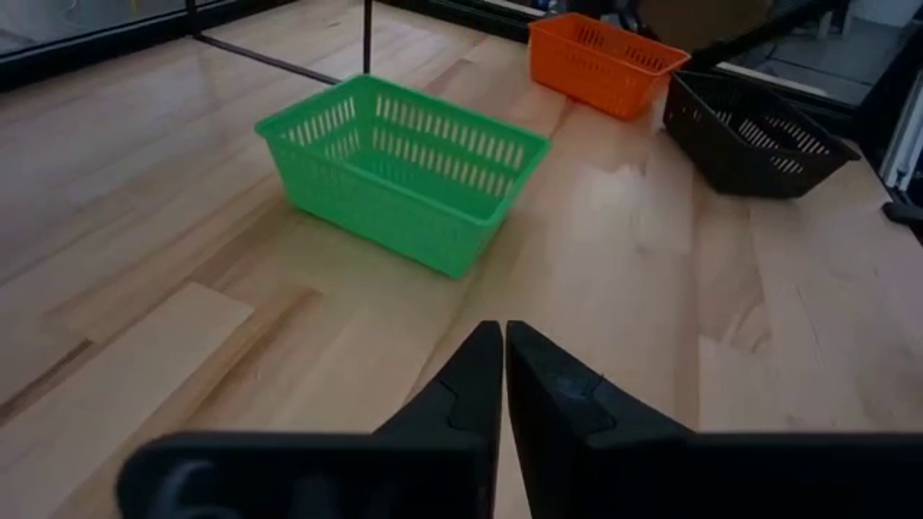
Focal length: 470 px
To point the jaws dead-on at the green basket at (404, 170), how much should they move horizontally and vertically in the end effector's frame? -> Left 0.058 meters and up 0.000 meters.
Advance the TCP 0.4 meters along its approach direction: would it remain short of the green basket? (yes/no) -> No.
